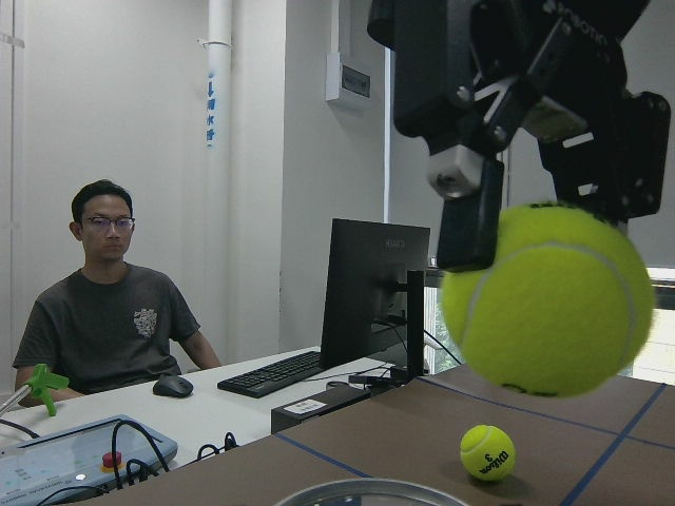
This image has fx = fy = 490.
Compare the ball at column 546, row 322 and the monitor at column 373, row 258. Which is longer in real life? The monitor
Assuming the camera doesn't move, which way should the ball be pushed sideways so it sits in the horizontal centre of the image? Left
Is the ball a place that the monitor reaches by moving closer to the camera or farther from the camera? Closer
